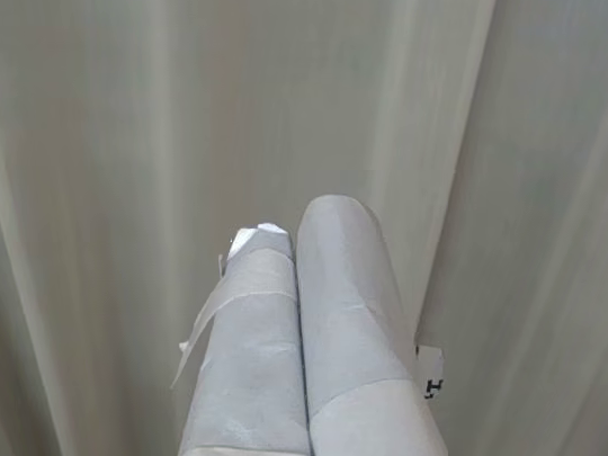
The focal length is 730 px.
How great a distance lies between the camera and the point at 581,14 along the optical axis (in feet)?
1.86

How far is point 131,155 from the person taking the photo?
0.63 meters

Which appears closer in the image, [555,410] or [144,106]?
[144,106]

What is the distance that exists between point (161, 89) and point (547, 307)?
1.412 ft

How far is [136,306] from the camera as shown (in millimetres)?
730

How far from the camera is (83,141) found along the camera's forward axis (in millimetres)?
621

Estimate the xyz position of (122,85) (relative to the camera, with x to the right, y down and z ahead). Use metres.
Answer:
(-0.149, -0.116, 0.588)

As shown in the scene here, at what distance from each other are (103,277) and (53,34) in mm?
250

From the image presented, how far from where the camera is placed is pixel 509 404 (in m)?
0.82

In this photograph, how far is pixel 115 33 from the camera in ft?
1.85

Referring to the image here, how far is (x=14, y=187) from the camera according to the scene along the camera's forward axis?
24.31 inches

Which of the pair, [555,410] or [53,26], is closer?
[53,26]

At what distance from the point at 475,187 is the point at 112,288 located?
0.37 meters

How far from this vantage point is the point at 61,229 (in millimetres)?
666

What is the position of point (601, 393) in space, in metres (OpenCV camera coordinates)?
(0.313, 0.177, 0.777)

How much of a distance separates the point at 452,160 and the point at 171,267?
0.28 metres

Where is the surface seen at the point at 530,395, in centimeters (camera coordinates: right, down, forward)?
(24.8, 18.6, 80.3)

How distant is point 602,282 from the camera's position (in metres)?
0.70

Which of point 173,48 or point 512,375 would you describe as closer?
point 173,48

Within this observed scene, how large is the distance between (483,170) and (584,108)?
0.306ft

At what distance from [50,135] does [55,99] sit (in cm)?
3.4
